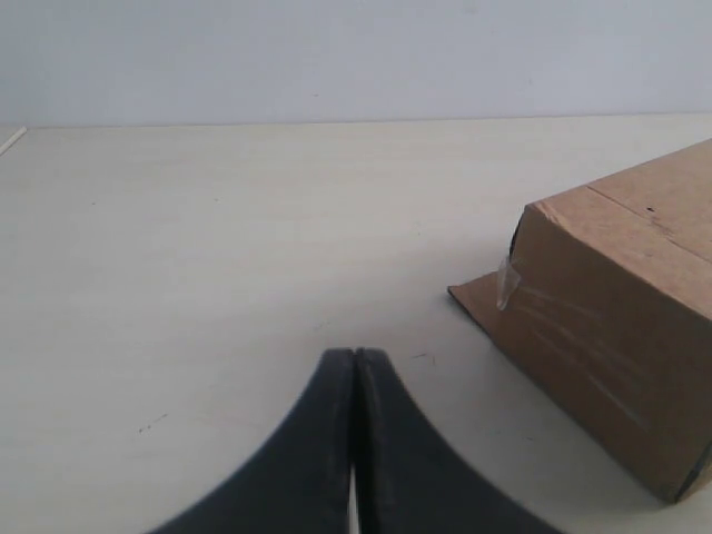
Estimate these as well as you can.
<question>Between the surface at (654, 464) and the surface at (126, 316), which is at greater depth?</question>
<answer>the surface at (126, 316)</answer>
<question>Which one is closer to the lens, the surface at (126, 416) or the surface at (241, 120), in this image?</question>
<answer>the surface at (126, 416)</answer>
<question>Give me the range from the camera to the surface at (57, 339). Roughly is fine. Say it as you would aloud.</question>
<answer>thirty-six centimetres</answer>
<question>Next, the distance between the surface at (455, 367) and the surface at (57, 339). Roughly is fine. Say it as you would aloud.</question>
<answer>twenty-six centimetres</answer>
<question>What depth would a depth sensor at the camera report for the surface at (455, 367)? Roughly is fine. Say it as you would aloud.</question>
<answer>thirty-four centimetres</answer>
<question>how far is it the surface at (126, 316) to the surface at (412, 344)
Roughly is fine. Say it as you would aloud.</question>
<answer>twenty centimetres</answer>
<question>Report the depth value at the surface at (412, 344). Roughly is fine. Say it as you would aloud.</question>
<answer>thirty-six centimetres</answer>
